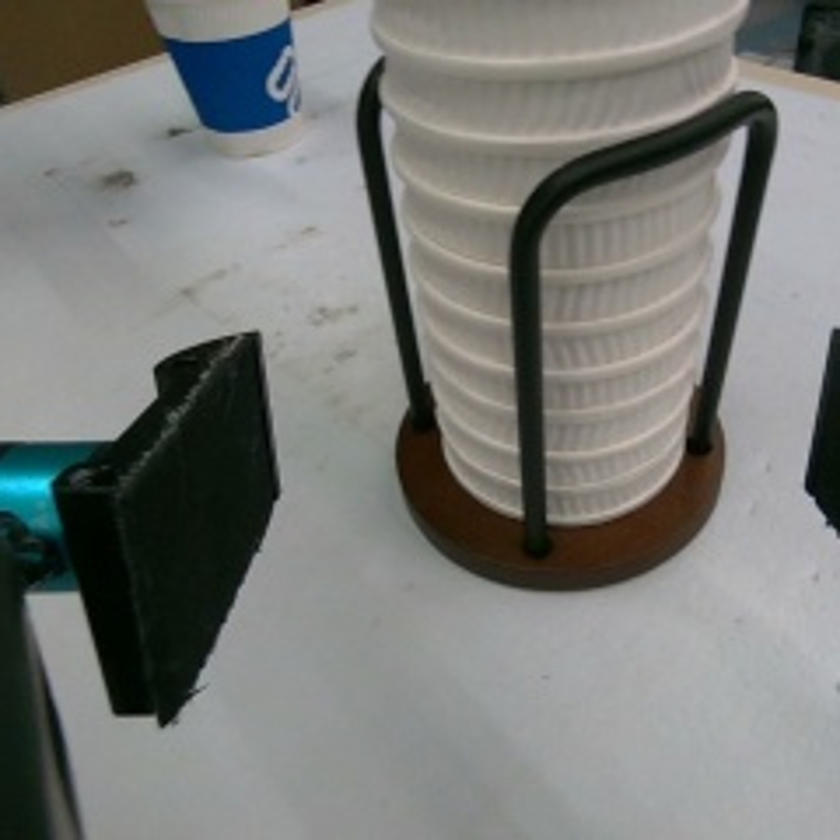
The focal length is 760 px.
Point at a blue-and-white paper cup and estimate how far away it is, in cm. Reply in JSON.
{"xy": [229, 36], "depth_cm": 40.0}
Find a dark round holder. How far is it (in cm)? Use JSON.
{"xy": [530, 554], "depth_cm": 21.6}
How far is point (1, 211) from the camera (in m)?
0.427
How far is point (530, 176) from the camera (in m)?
0.150
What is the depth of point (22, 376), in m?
0.314
